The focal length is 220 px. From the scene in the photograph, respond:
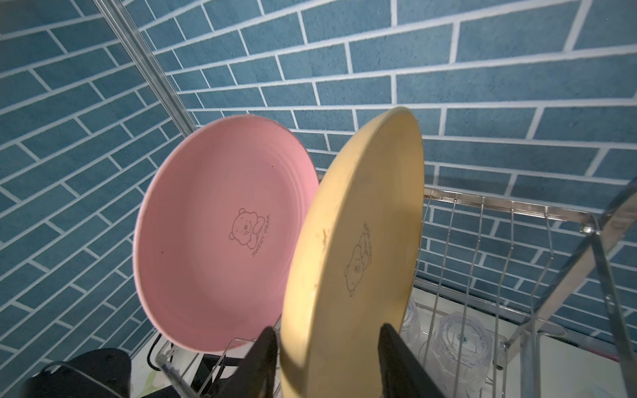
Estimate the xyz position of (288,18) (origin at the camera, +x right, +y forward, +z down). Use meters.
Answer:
(-0.048, 0.306, -0.243)

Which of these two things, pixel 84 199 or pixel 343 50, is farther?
pixel 84 199

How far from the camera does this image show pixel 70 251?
473 millimetres

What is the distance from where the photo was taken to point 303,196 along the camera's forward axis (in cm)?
27.7

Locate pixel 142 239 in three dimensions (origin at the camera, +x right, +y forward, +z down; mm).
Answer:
(-110, 135, 17)

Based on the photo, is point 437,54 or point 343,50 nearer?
point 437,54

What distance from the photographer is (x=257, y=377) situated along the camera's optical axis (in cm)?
6.8

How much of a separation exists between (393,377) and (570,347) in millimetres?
538

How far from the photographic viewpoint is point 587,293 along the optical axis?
0.35 meters

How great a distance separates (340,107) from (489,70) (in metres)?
0.19

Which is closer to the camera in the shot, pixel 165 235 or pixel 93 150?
pixel 165 235

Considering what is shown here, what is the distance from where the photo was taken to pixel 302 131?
1.416ft

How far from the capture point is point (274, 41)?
1.110ft

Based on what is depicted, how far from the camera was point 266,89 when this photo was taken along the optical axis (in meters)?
0.41

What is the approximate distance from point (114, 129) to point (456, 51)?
0.66m

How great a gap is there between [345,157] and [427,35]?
9.53 inches

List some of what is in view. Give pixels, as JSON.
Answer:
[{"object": "dish rack", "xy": [499, 204]}, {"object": "upright yellow plate", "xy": [358, 213]}]

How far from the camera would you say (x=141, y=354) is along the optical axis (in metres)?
0.56
